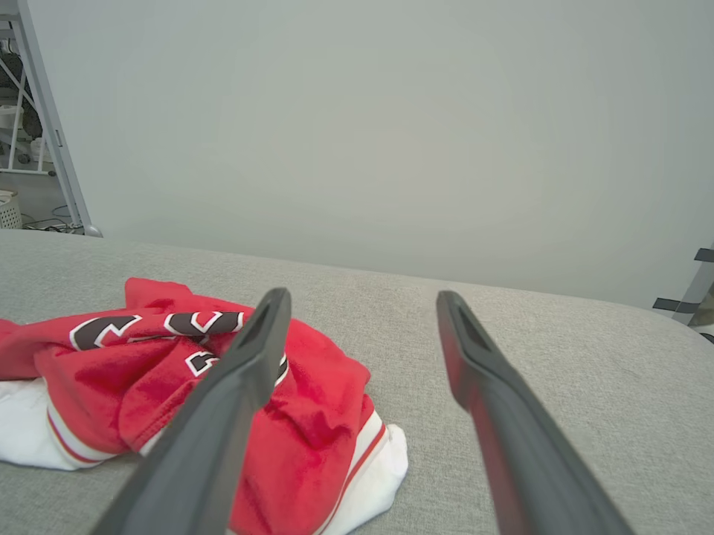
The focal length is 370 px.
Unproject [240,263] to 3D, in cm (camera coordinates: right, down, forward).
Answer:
(-14.6, -0.5, 45.4)

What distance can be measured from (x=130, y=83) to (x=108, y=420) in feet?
2.123

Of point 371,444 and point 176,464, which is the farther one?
point 371,444

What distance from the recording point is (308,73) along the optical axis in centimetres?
54.8

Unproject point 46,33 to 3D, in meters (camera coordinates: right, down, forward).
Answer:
(-0.561, -0.423, 0.615)

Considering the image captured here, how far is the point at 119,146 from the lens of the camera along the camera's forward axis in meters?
0.694

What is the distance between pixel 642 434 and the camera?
0.262 metres

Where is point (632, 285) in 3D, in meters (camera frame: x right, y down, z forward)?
(0.442, 0.029, 0.581)

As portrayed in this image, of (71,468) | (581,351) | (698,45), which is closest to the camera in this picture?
(71,468)

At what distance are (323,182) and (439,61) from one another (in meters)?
0.254

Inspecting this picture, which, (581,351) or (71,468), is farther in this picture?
(581,351)

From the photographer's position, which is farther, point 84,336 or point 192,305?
point 192,305

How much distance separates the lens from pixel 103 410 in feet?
0.668

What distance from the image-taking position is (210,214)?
715 millimetres

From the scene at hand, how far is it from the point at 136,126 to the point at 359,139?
43.2 cm

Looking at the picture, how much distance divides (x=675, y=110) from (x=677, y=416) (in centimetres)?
40.3

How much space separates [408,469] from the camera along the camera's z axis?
0.224 metres

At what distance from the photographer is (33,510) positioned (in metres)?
0.187

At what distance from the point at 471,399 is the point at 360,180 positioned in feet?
1.826

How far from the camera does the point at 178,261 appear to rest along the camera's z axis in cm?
44.7

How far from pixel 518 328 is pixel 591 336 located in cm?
7.5

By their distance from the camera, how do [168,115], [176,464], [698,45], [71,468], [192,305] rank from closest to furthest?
[176,464] < [71,468] < [192,305] < [698,45] < [168,115]

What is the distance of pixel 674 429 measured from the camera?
269 millimetres
